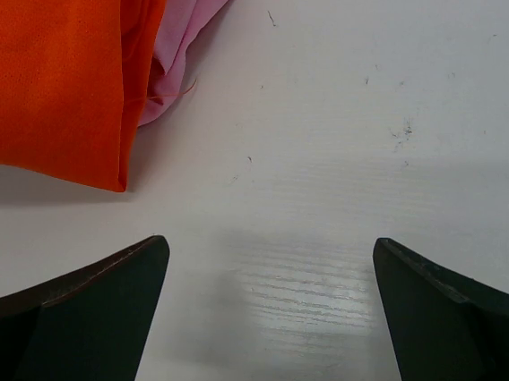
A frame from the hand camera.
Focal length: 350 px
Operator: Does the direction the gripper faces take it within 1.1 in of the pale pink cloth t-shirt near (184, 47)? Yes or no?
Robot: no
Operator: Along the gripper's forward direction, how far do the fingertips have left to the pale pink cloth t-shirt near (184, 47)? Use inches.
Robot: About 5.7 in along the axis.
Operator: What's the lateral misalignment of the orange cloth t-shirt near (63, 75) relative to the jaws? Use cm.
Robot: 10.1 cm to the left, approximately.
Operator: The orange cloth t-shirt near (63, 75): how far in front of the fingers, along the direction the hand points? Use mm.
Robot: 72 mm from the fingertips.
